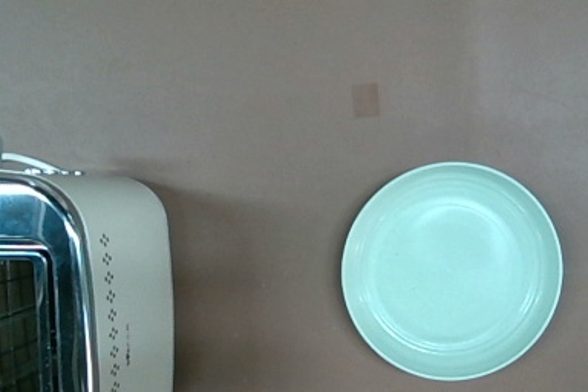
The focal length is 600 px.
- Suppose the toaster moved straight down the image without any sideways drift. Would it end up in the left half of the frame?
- yes
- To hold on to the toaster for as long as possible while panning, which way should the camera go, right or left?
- left
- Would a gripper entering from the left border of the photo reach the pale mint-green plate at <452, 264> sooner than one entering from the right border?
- no
